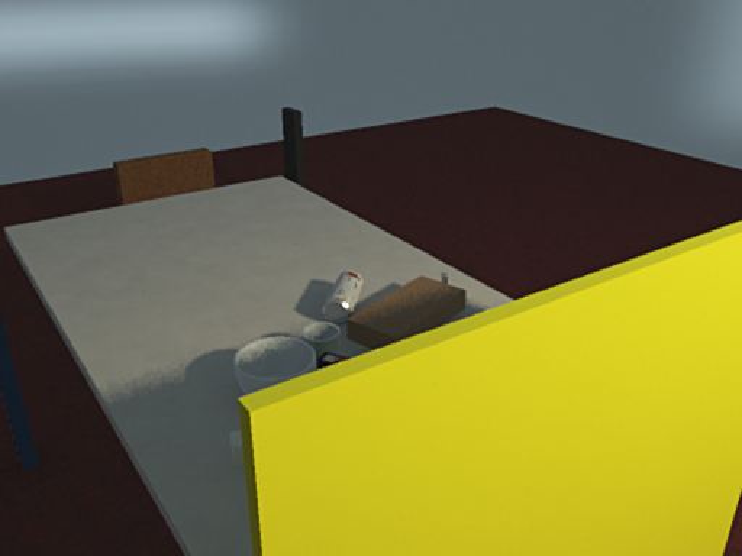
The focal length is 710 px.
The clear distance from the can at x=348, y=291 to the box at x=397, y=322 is 2.6 cm.
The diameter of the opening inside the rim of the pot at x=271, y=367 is 11.8 cm.
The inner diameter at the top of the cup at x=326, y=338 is 5.6 cm.
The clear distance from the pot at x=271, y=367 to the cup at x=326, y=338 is 1.5 cm.
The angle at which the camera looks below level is 25°.
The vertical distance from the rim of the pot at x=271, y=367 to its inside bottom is 5.9 cm.
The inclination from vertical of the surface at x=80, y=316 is 90°.
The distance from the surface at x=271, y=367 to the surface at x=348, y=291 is 23.8 cm.
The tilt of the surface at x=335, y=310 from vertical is 1°.
